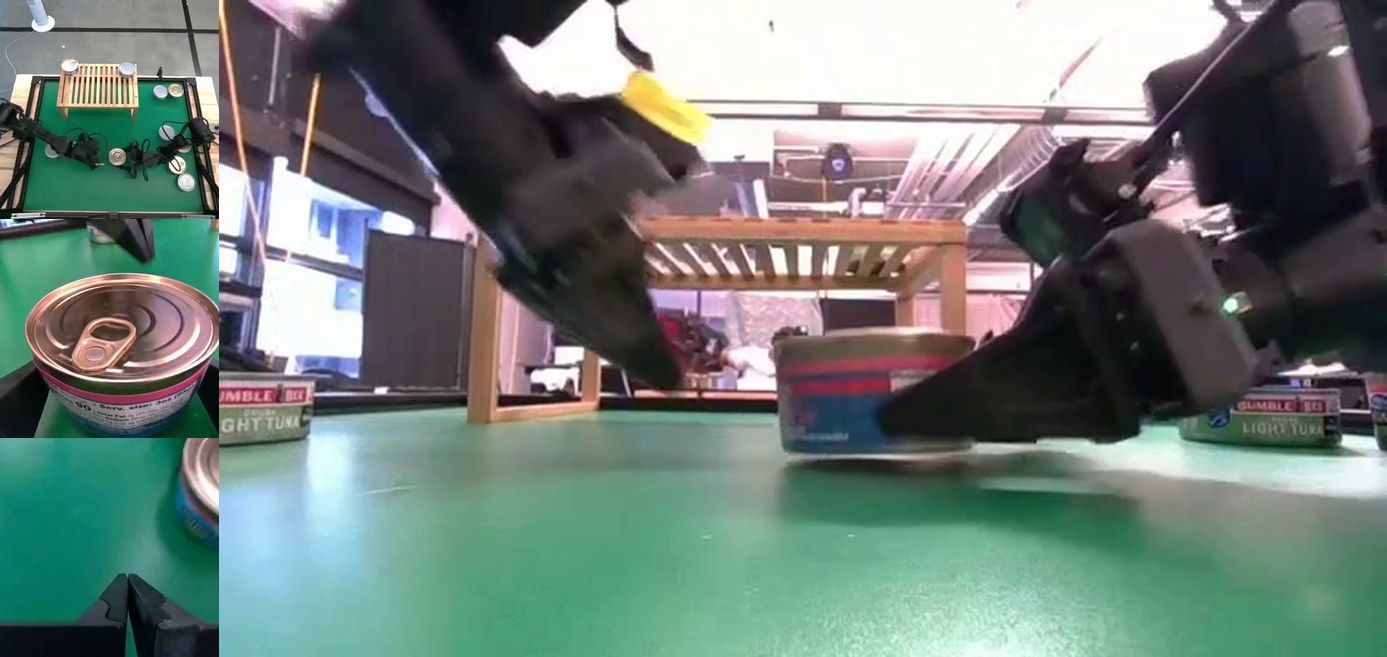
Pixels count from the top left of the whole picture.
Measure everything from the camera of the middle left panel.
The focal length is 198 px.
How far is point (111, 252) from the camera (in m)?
0.326
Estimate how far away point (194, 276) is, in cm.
22.6
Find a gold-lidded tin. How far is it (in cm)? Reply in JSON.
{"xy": [123, 350], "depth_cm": 7.4}
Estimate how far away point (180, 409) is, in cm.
8.3
